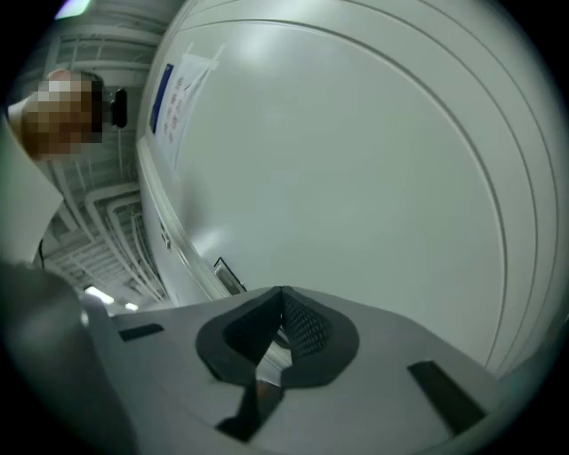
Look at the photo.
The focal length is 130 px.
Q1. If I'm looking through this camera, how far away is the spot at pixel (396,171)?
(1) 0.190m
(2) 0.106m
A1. 2

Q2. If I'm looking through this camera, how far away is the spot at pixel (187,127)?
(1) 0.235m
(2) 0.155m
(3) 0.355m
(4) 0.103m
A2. 1

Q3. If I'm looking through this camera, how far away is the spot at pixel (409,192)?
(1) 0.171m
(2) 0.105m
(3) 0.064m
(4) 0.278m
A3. 2

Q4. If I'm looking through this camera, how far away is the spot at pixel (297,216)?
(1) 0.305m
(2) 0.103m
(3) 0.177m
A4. 3

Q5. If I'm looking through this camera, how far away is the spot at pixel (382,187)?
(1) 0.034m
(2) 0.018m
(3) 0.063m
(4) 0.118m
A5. 4

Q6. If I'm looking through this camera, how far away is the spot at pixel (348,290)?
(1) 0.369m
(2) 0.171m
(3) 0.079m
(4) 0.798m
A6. 2

